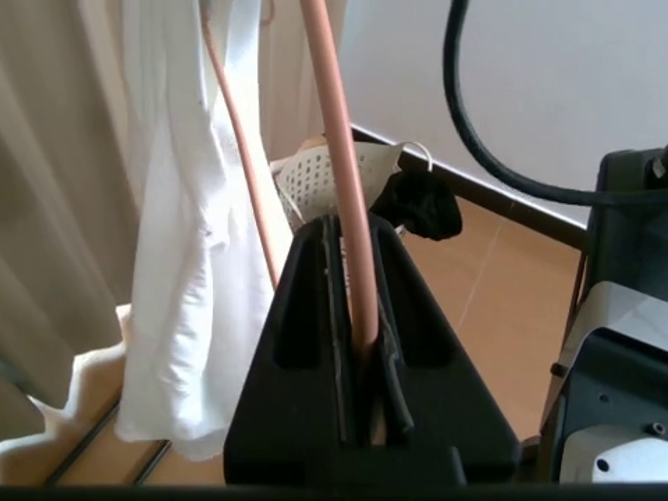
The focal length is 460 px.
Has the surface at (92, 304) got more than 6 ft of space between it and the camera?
no
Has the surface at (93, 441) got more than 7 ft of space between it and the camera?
no
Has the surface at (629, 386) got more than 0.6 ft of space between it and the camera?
yes
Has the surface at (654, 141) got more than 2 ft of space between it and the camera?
yes
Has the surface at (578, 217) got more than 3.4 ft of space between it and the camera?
yes
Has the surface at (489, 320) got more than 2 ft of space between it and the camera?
yes
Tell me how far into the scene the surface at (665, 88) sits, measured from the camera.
approx. 4.1 ft
